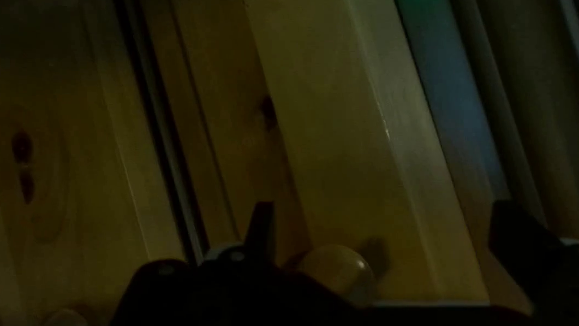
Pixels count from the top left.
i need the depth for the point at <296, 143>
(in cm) About 23 centimetres
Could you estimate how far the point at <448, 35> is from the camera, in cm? About 23 centimetres
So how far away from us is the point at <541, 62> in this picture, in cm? About 21 centimetres
